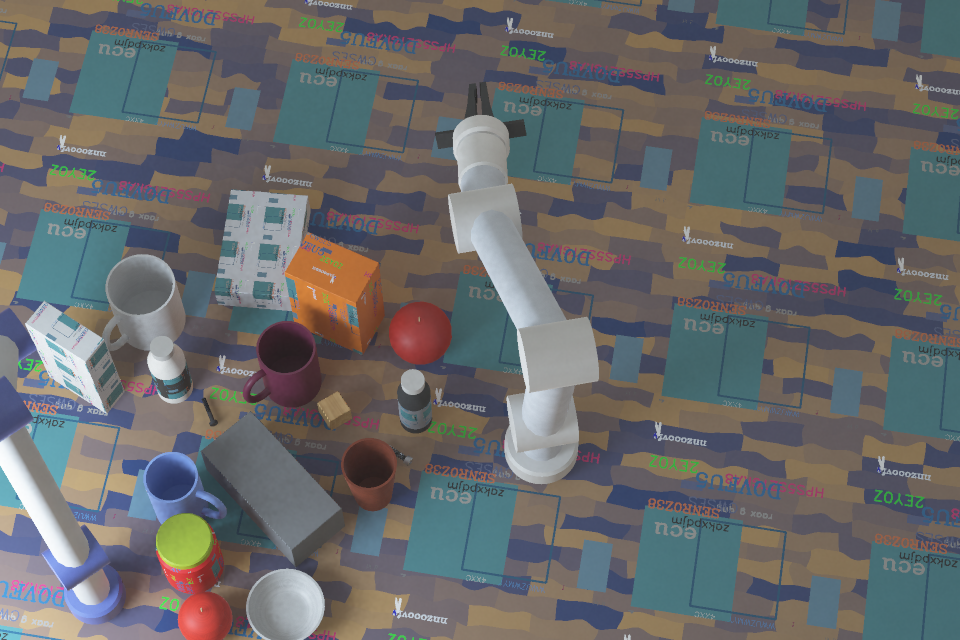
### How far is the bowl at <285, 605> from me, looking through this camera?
~2.78m.

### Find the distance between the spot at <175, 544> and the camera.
~2.71m.

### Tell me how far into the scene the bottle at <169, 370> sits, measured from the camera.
~2.82m.

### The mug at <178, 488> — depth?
~2.85m.

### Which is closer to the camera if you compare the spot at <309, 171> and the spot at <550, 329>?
The spot at <550, 329>.

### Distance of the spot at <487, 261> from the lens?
~2.59m.

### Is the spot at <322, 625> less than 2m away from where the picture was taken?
No.

